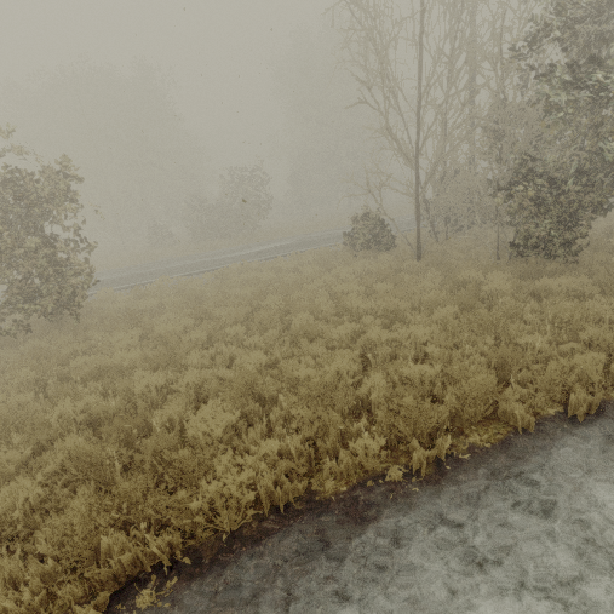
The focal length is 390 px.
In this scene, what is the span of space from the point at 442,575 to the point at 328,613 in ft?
3.49

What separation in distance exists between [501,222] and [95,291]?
16.5 metres

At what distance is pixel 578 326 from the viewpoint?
21.4 feet

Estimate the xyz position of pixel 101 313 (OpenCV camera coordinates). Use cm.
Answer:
(-618, 18, 1228)

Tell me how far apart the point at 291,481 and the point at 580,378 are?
4.25 m

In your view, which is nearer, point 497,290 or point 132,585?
point 132,585

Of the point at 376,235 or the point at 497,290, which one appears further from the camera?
the point at 376,235

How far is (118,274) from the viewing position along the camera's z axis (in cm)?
2060

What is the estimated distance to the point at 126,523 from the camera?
4.21 metres

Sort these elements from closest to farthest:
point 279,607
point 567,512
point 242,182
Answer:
1. point 279,607
2. point 567,512
3. point 242,182

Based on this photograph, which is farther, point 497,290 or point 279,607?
point 497,290

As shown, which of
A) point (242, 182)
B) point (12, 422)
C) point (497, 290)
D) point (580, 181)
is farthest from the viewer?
point (242, 182)

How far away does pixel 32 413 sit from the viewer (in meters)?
6.96

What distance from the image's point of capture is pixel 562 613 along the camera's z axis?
117 inches

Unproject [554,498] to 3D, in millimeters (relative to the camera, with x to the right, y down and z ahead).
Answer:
(2629, 2030, 3906)

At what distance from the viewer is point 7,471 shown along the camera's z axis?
204 inches

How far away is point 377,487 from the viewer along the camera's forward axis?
14.5 ft

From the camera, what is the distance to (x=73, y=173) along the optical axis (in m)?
10.3

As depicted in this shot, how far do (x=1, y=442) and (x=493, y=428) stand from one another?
7.14 metres

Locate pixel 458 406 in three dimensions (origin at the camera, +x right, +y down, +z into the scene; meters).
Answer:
(1.96, 1.27, 4.83)

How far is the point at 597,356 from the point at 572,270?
5.42m

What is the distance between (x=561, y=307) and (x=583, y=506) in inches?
172

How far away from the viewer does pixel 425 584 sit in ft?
11.0
